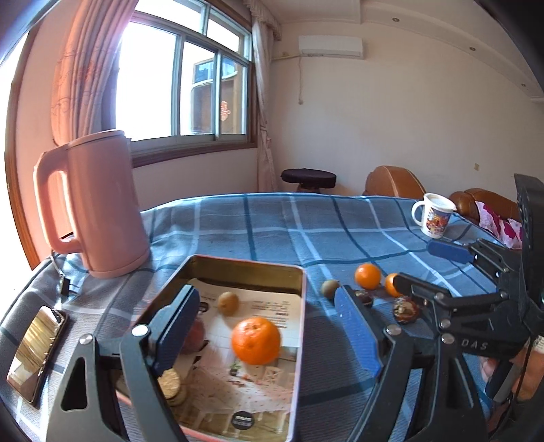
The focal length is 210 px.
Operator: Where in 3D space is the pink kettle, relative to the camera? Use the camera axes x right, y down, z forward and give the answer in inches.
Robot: (-9.8, -1.7, 9.3)
